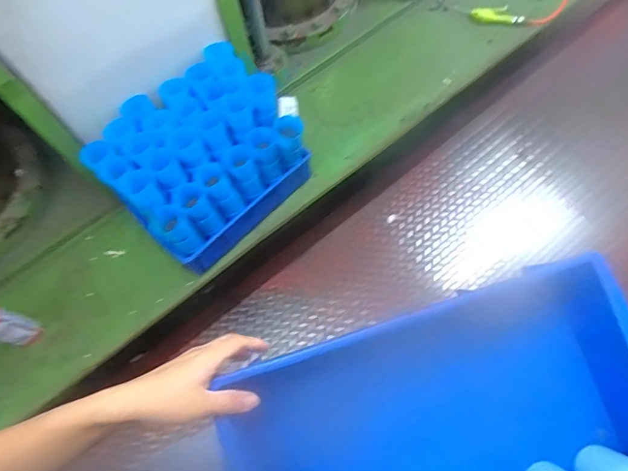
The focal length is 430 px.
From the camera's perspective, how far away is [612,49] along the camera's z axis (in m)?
1.71

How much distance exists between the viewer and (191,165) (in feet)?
2.99

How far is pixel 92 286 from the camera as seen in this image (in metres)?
1.07

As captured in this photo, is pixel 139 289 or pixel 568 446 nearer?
pixel 568 446

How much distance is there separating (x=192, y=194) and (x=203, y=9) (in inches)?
15.59

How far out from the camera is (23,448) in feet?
1.17

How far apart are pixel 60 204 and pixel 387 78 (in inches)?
38.21

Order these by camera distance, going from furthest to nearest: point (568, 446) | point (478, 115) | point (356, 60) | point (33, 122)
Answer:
point (478, 115)
point (356, 60)
point (33, 122)
point (568, 446)

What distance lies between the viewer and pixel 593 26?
70.09 inches

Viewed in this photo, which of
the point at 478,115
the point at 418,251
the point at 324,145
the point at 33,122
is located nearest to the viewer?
the point at 33,122

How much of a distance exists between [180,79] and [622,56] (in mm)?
1706

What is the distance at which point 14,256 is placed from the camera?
1072 mm

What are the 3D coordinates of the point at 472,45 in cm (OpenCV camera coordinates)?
(48.2, -57.9, 132.0)

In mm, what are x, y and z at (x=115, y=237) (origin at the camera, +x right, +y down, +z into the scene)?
(-506, 4, 1110)

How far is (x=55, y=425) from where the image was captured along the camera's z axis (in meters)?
0.36

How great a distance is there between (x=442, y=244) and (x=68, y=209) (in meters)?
1.14

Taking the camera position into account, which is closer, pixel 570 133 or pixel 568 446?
pixel 568 446

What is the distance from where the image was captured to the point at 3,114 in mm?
1107

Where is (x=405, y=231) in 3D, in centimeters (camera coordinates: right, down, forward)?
(31.9, -1.4, 151.4)

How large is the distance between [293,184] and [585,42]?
4.814ft

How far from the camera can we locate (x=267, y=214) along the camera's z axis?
3.714 feet

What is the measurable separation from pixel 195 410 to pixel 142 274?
0.75 metres

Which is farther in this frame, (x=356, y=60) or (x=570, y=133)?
(x=570, y=133)
